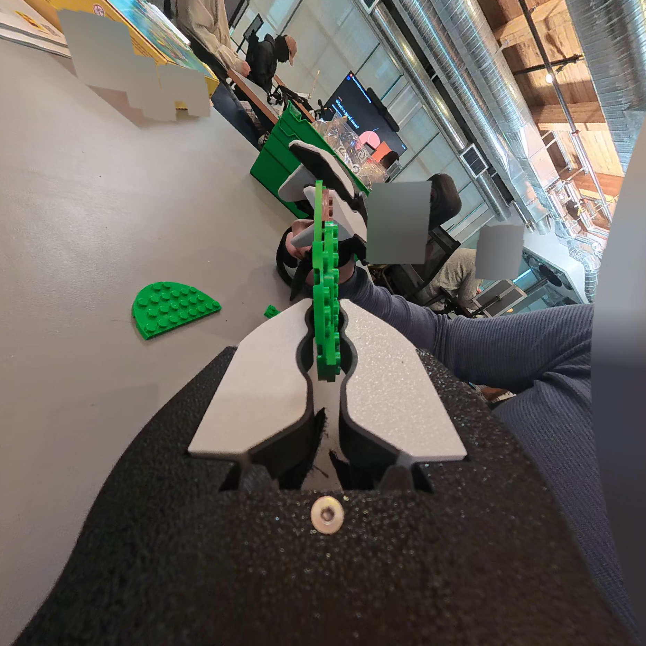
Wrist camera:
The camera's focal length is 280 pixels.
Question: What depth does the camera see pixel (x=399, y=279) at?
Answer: 97.8 inches

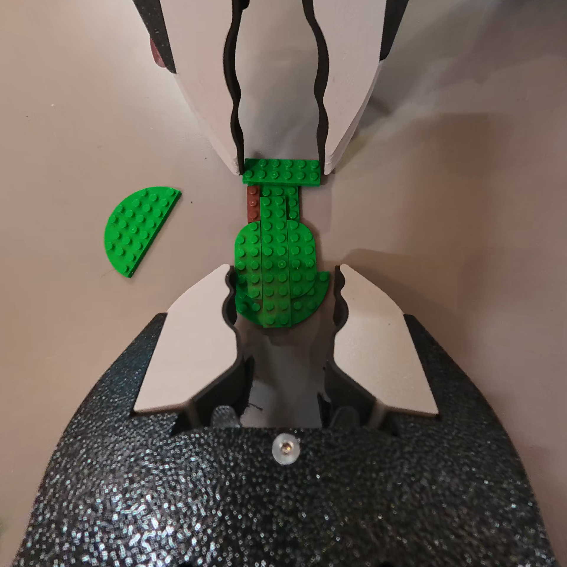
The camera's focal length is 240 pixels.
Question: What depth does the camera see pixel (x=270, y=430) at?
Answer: 2.1 inches

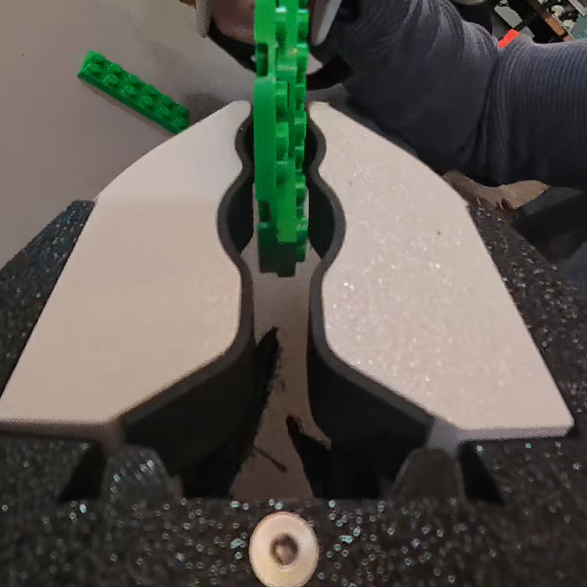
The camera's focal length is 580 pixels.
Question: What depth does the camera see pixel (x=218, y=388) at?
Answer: 2.9 inches

